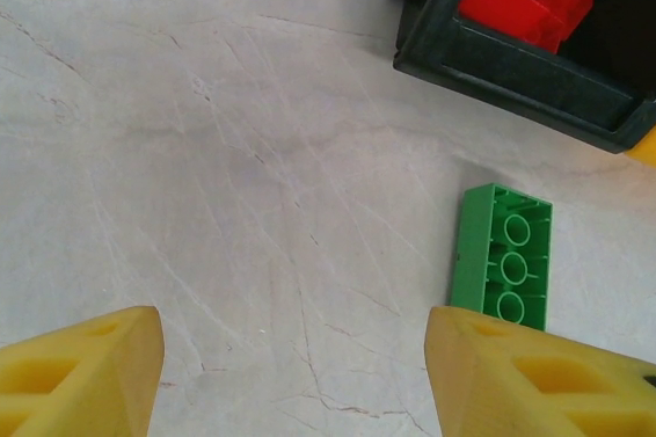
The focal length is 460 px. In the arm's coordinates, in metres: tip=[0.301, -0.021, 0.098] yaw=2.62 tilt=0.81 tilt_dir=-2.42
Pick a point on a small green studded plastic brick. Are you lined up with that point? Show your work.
Small green studded plastic brick: pixel (500, 281)
Spot straight below the gripper: (222, 319)
Offset right in the picture ≈ 0.108 m
Offset up in the picture ≈ 0.013 m
Picture right, in the arm's axes = (cos(yaw), sin(yaw)) = (cos(2.62), sin(2.62)) = (-0.867, 0.498)
Picture up, in the arm's axes = (-sin(yaw), cos(yaw)) = (-0.498, -0.867)
Move = offset right · picture right + offset up · picture up = 0.108 · (-0.867, 0.498) + 0.013 · (-0.498, -0.867) = (-0.100, 0.043) m
New position = tip + move = (0.301, -0.021) + (-0.100, 0.043) = (0.201, 0.022) m
Length of the move = √((-0.100)² + 0.043²) = 0.109 m
Lined up (within 0.02 m)? 0.109 ≥ 0.02, so no
